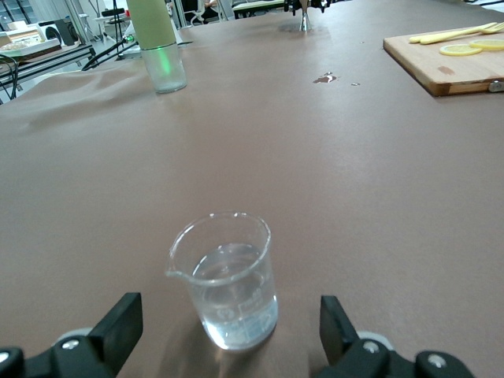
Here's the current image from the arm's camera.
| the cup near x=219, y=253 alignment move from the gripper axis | 1 cm to the left / 2 cm up |
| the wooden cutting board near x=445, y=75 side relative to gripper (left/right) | Right |
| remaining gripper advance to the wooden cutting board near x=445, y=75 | 26 cm |
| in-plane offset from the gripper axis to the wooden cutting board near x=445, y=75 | 27 cm to the right / 19 cm up |
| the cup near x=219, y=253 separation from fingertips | 3 cm |
